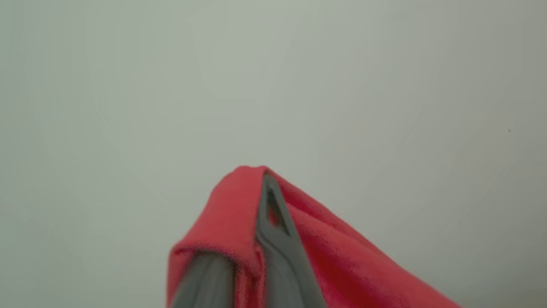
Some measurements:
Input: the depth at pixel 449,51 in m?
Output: roughly 0.685 meters
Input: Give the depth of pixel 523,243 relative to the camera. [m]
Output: roughly 0.717 meters
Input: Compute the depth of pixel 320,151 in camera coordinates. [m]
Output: roughly 0.677 meters
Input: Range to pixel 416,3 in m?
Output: roughly 0.677 meters
